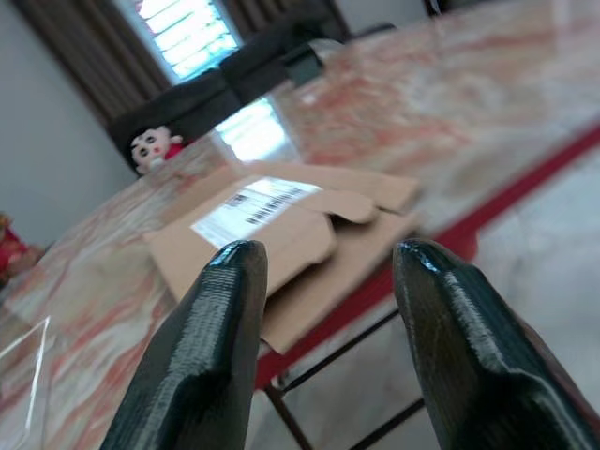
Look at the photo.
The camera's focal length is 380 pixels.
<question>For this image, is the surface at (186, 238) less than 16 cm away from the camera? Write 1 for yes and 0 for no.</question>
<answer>0</answer>
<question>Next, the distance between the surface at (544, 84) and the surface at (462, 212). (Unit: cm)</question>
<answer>That's roughly 14.0 cm.</answer>
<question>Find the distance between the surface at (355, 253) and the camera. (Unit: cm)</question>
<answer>Approximately 21.5 cm.</answer>
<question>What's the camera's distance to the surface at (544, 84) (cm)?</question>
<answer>Looks like 27.2 cm.</answer>
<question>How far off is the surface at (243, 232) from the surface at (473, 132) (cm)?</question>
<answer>About 18.2 cm.</answer>
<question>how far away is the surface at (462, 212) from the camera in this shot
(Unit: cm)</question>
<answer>The camera is 21.2 cm from the surface at (462, 212).</answer>
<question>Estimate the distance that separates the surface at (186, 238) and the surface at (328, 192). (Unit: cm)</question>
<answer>It comes to 14.8 cm.</answer>
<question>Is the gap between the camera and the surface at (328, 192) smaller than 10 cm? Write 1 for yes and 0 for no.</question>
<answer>0</answer>
